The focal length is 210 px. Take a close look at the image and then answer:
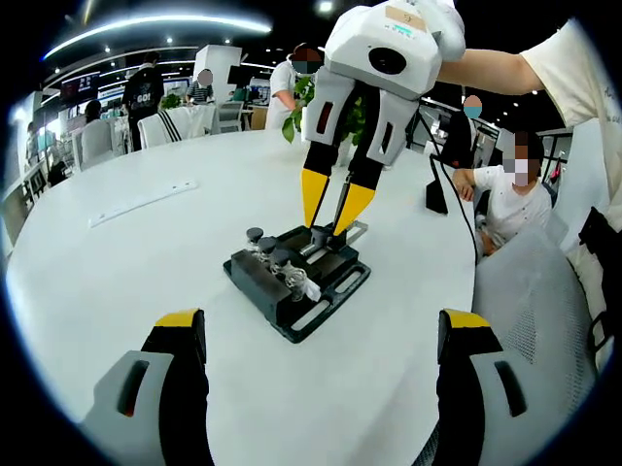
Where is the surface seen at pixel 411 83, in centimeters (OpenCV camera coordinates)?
(6.1, -9.5, 10.0)

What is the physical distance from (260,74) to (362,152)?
16.789ft

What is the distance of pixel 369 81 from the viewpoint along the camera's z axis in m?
0.118

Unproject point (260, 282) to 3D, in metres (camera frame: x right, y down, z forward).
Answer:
(-0.054, 0.050, 0.182)

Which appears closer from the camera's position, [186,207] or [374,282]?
[374,282]

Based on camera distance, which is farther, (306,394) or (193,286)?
(193,286)

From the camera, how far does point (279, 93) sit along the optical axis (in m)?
1.126

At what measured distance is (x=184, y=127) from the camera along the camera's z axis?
0.708 metres

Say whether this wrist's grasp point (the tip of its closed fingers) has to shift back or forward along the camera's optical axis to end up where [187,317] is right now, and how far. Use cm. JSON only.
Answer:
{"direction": "back", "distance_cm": 3.4}

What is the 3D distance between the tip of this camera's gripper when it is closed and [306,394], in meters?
0.085

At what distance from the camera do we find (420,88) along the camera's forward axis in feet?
0.331

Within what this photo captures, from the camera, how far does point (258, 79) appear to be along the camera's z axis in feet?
11.949

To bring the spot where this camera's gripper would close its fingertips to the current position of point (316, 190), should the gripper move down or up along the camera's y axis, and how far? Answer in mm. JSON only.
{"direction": "up", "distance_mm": 87}

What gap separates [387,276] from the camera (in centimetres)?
27.5

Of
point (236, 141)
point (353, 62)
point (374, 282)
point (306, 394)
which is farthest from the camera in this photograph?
point (236, 141)

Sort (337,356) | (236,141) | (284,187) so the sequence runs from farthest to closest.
(236,141)
(284,187)
(337,356)

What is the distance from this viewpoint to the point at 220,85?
2561 mm

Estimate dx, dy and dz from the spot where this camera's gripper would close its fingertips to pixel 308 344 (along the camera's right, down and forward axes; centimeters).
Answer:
(-1.3, 5.3, 6.0)

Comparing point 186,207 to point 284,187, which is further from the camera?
point 284,187

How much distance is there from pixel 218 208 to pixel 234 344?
26.2 cm

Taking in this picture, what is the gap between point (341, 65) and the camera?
107 mm

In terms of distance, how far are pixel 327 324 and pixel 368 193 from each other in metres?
0.139

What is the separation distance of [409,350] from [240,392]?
6.82 inches

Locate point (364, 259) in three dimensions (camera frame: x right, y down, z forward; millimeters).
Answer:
(69, 47, 299)

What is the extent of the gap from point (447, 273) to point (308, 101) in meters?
0.582

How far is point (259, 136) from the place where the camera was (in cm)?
90.4

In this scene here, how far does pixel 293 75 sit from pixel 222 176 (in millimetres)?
1164
